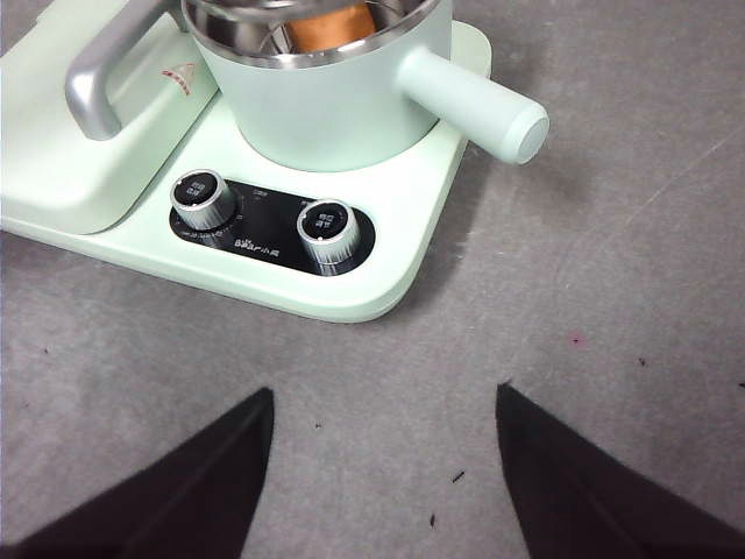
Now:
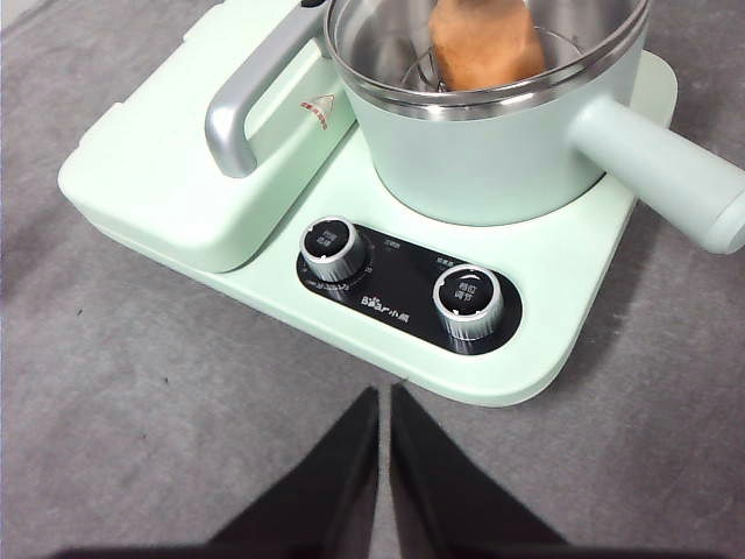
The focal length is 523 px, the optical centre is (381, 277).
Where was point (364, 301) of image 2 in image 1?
[237, 243]
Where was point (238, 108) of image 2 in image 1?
[97, 71]
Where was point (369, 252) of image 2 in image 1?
[239, 202]
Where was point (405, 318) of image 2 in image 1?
[276, 253]
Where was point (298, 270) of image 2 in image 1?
[172, 224]
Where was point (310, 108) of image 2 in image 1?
[171, 76]
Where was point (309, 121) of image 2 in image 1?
[171, 87]
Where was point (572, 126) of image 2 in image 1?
[398, 72]
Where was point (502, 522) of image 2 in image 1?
on the gripper
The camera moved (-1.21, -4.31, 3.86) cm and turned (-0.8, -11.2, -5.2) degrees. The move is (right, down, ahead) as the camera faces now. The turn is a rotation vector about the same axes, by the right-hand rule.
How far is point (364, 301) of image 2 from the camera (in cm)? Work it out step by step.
Same point in image 1: (237, 243)
Lens distortion: small
With the camera's turn undone = (237, 243) rotated by (0.8, 11.2, 5.2) degrees = (346, 229)
Parallax in y = 229 − 301 = -72 px
Pixels from centre = 229 − 277 = -48 px
Depth = (focal length × move down − pixels from centre × move ahead) ÷ parallax = (523 × (-4.31) − (-48) × 3.86) ÷ (-72) = (-2254.13 − (-185.28)) ÷ (-72) = -2068.85 ÷ (-72) = 28.7 cm
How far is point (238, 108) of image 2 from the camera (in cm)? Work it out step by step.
Same point in image 1: (97, 71)
Lens distortion: small
With the camera's turn undone = (97, 71) rotated by (0.8, 11.2, 5.2) degrees = (235, 60)
Parallax in y = 60 − 108 = -48 px
Pixels from centre = 60 − 277 = -217 px
Depth = (focal length × move down − pixels from centre × move ahead) ÷ parallax = (523 × (-4.31) − (-217) × 3.86) ÷ (-48) = (-2254.13 − (-837.62)) ÷ (-48) = -1416.51 ÷ (-48) = 29.5 cm
